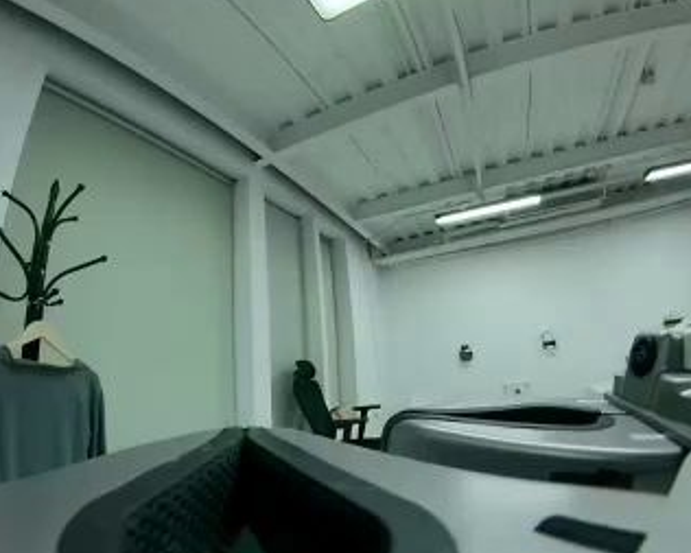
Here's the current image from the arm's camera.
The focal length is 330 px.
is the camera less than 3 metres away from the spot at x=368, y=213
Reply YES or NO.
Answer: NO.
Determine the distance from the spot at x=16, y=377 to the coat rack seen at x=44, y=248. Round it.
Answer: Best guess: 0.4 metres.
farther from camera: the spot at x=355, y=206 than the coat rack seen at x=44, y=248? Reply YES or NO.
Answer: YES.
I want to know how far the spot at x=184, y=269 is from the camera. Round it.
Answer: It's 1.9 metres away.
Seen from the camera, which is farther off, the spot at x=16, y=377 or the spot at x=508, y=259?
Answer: The spot at x=508, y=259 is further away.
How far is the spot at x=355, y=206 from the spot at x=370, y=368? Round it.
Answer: Roughly 2.0 metres.
